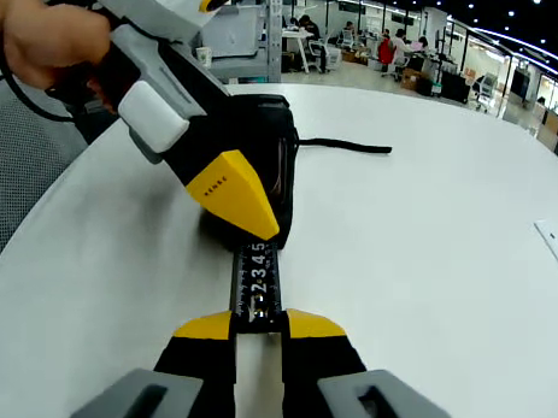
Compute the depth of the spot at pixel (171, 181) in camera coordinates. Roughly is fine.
224 millimeters
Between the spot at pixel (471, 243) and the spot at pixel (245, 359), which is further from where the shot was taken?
the spot at pixel (471, 243)
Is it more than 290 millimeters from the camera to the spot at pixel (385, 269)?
no
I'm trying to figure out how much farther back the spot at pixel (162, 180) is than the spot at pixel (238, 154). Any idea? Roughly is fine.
100 millimeters
